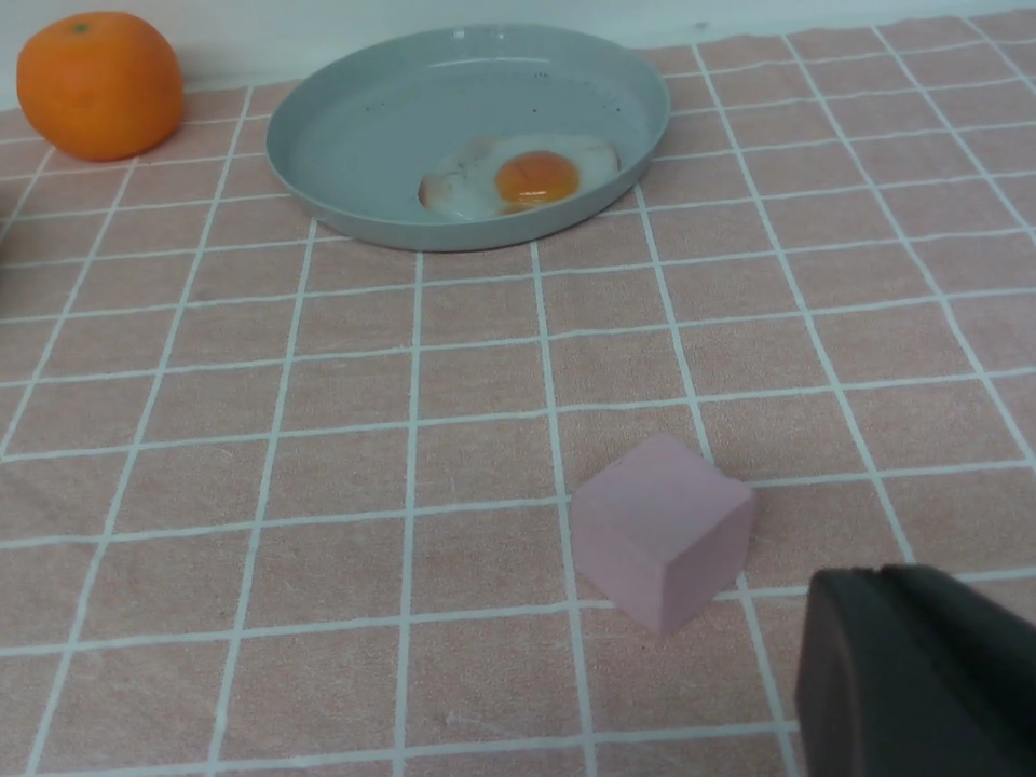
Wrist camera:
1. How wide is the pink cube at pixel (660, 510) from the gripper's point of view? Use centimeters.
4.7 centimeters
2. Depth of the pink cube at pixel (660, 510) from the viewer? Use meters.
0.250 meters
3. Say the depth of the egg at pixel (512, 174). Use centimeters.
43.5 centimeters
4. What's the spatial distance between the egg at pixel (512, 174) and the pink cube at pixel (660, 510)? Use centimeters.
22.9 centimeters
